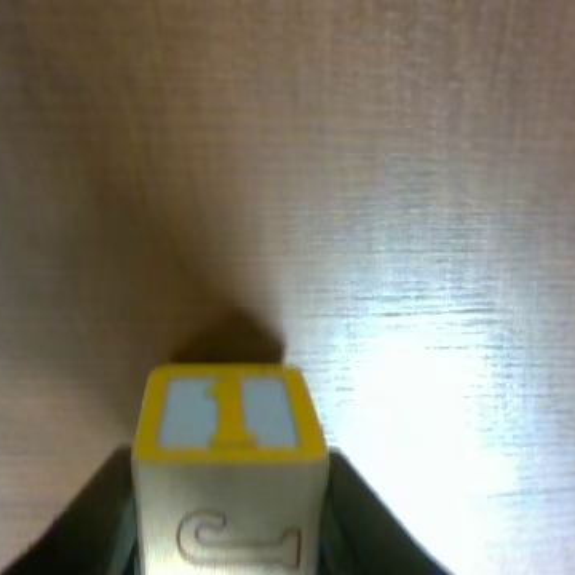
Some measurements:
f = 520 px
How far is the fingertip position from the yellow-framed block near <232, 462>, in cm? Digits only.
2.3

